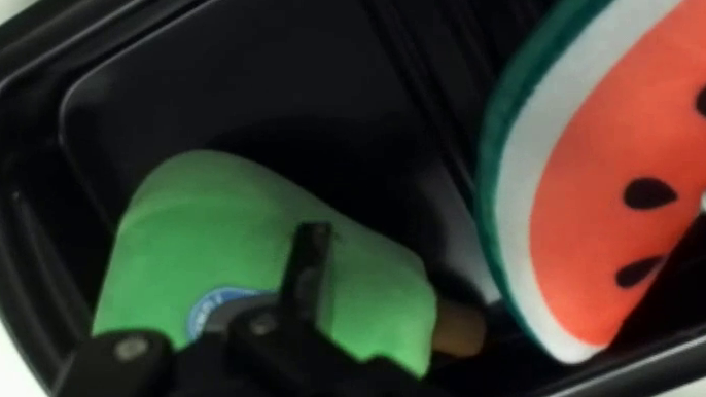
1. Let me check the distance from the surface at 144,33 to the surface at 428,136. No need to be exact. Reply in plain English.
They're about 9 centimetres apart.
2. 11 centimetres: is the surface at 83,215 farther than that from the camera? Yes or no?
Yes.
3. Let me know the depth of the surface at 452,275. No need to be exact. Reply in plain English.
I'd estimate 21 centimetres.
